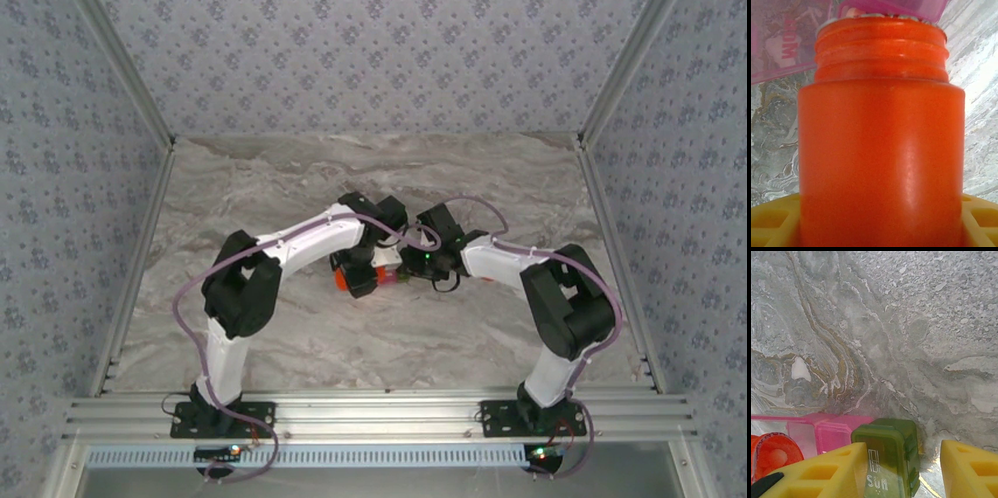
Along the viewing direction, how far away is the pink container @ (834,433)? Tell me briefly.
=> 10.9cm, roughly.
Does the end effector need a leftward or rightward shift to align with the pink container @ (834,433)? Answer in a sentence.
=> Pretty sure it's left.
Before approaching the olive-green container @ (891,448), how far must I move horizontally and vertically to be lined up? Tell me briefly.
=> 0.6cm left and 0.3cm up, then it's aligned.
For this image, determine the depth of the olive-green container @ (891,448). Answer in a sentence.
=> That's 9.0cm.
